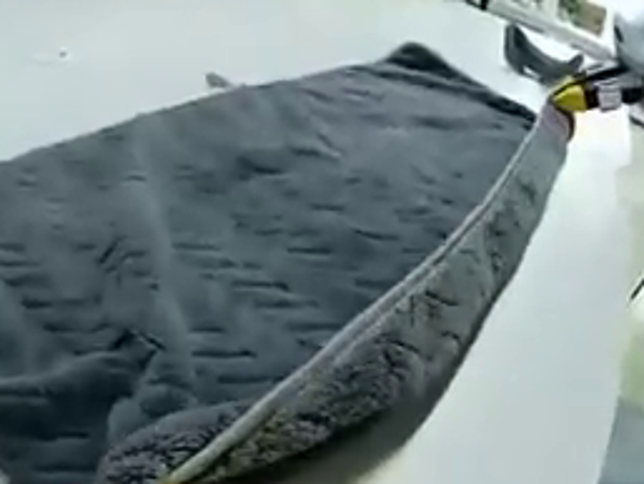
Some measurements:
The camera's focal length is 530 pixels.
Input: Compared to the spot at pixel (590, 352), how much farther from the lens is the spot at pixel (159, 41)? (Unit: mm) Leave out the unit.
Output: 305
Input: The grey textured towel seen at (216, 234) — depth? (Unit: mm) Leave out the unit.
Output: 275
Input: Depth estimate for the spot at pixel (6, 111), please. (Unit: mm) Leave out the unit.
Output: 364
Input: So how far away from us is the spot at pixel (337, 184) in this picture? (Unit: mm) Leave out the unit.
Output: 353
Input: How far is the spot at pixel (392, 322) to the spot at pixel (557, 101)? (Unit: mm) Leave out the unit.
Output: 531
